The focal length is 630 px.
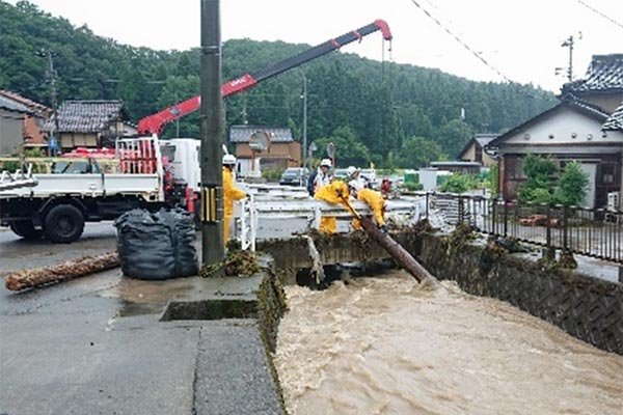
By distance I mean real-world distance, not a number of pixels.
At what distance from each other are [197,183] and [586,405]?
10257 mm

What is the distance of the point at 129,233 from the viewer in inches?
315

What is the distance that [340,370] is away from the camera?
22.8ft

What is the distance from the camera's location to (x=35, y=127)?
45.9 m

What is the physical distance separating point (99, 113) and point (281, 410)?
142 ft

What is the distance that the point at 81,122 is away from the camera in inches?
1721

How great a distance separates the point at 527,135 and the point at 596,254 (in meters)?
15.6

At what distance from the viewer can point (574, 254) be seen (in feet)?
31.3

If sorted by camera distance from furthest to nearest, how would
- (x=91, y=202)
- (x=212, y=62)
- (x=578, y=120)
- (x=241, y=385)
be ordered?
(x=578, y=120) > (x=91, y=202) > (x=212, y=62) > (x=241, y=385)

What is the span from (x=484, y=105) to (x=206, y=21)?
7542cm

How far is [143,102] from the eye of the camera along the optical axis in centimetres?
6041

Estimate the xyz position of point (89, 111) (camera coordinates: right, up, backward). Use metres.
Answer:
(-15.54, 6.73, -44.25)

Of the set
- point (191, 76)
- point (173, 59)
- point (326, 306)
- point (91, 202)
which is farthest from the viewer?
point (173, 59)

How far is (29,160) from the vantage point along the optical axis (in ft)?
41.8

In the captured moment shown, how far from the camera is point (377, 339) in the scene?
331 inches

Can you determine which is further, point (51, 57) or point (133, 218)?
point (51, 57)

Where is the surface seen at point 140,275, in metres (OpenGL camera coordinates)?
(-2.19, -0.87, -8.09)

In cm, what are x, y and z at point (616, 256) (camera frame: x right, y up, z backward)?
(418, -68, -866)

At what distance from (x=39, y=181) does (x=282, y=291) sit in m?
5.61

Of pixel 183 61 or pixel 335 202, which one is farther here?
pixel 183 61

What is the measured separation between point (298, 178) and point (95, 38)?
30.0 metres

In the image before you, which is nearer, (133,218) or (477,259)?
(133,218)

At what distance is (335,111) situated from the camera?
6325 centimetres
